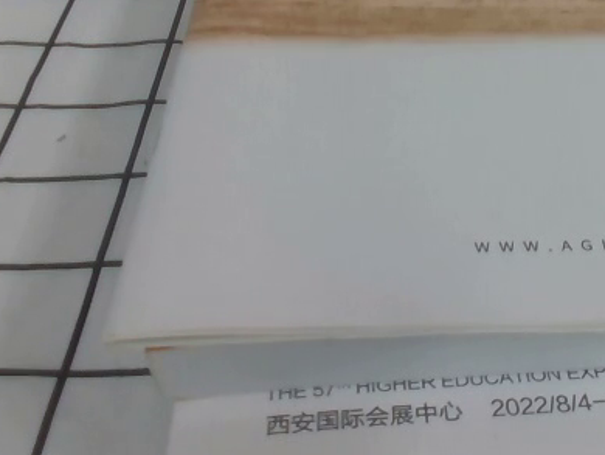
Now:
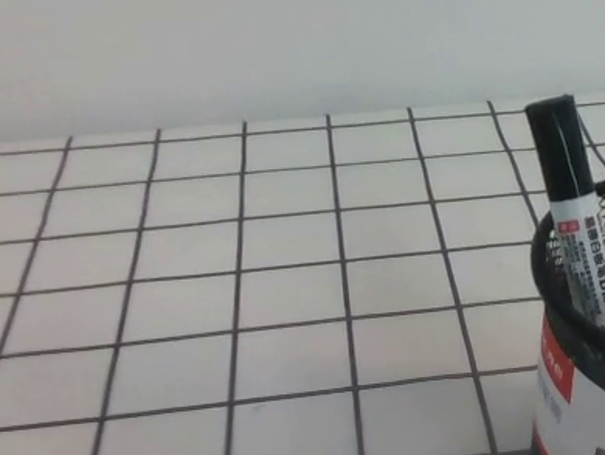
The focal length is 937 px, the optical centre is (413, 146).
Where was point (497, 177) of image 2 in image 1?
out of view
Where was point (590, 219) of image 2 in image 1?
out of view
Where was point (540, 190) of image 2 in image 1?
out of view
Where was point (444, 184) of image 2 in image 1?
out of view
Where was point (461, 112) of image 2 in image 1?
out of view
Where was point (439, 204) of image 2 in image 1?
out of view
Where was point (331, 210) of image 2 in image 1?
out of view
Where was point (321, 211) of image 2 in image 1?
out of view
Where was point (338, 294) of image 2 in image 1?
out of view
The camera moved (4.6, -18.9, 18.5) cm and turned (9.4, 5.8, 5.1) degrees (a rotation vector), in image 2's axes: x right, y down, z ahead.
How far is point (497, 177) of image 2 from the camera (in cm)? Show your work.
Same point in image 1: out of view, so can't triangulate
Depth by eye ~ 50.7 cm
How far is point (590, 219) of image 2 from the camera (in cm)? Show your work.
Same point in image 1: out of view, so can't triangulate
Depth by eye ~ 29.0 cm
